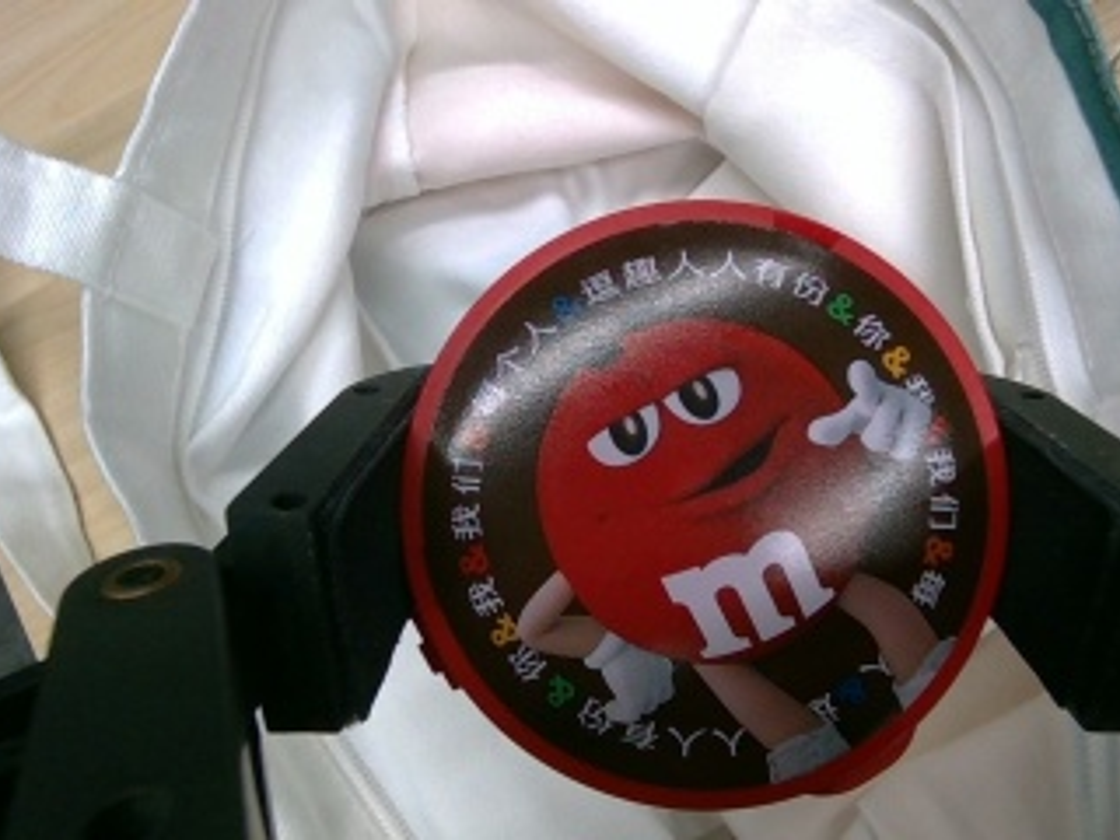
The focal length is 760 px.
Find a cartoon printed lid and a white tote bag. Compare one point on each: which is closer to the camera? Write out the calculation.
Cartoon printed lid: at (705, 474), depth: about 7.2 cm
White tote bag: at (376, 141), depth: about 21.9 cm
Depths: 7.2 < 21.9
Closer: cartoon printed lid
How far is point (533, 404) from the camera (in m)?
0.073
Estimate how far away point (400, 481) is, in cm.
7.9
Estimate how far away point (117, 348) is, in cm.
16.7
